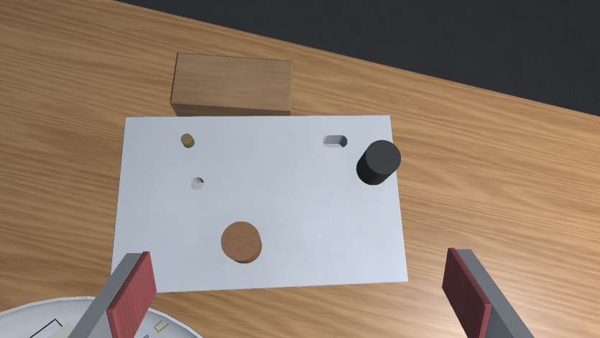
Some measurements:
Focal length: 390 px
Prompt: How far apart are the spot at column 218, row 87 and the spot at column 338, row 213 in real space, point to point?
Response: 12 centimetres

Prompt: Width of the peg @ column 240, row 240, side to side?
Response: 2 centimetres

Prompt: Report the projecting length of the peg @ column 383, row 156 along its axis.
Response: 3 centimetres

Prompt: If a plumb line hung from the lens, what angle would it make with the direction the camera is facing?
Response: 16°

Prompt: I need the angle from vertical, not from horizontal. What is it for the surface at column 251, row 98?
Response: 90°

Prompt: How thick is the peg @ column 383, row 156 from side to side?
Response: 2 centimetres

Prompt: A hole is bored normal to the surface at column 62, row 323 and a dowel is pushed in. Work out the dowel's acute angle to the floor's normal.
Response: 30°

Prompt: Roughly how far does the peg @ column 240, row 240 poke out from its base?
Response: 3 centimetres

